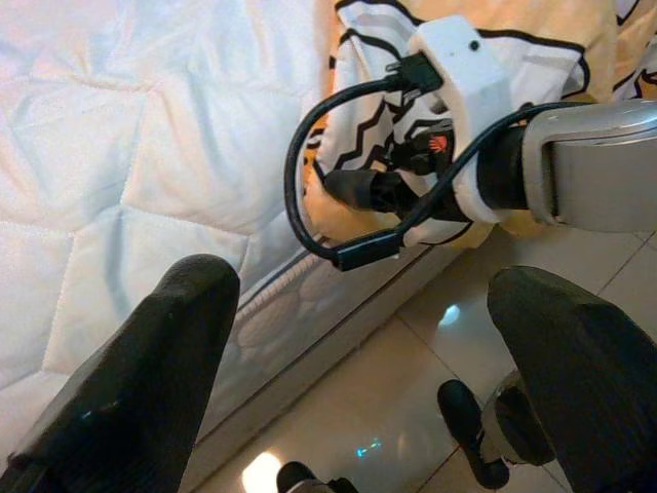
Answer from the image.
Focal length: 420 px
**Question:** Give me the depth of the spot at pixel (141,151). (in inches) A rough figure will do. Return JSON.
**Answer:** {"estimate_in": 11}

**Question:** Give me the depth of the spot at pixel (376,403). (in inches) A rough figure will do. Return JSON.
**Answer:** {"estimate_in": 29}

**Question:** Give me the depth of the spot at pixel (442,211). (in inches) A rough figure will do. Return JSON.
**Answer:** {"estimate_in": 10}

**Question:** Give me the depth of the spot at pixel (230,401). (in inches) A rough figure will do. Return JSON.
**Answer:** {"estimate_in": 17}

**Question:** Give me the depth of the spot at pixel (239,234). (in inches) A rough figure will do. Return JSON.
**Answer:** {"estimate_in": 11}

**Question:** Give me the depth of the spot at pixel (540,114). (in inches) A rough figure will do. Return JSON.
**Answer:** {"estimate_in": 8}

